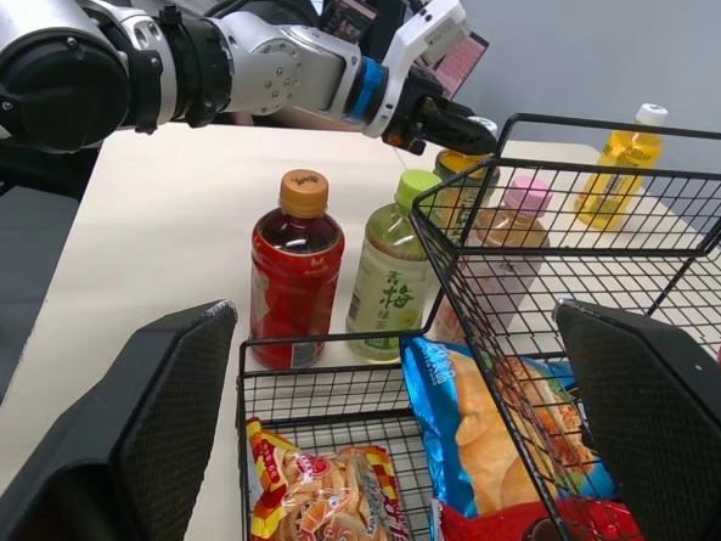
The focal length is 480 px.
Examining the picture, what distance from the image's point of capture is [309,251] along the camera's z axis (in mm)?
295

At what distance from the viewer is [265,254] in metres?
0.297

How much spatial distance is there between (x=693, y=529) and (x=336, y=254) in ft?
0.836

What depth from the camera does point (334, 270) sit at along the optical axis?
1.028ft

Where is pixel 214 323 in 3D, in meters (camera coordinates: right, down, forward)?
(-0.027, 0.010, 0.088)

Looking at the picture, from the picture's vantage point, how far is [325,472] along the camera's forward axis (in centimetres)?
24.2

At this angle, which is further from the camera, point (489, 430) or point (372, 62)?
point (372, 62)

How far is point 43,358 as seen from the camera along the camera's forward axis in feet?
1.115

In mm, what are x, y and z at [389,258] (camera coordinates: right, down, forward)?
(20, -8, 320)

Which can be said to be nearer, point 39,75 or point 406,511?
point 39,75

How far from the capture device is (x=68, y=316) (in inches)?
14.60

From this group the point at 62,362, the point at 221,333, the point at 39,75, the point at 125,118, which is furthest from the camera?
the point at 62,362

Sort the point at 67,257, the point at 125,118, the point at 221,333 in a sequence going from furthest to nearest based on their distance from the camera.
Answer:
the point at 67,257, the point at 125,118, the point at 221,333

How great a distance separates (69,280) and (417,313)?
293 mm

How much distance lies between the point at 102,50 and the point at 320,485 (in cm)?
23.9

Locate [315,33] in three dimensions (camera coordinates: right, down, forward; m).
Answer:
(-0.033, -0.177, 0.352)

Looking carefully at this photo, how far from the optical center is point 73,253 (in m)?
0.425

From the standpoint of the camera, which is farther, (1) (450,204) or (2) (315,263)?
(2) (315,263)

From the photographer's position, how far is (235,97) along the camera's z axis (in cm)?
31.4

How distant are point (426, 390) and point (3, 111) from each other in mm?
256

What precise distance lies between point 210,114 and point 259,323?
14.4 centimetres

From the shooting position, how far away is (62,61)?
0.215 m

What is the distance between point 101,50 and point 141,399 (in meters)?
0.228
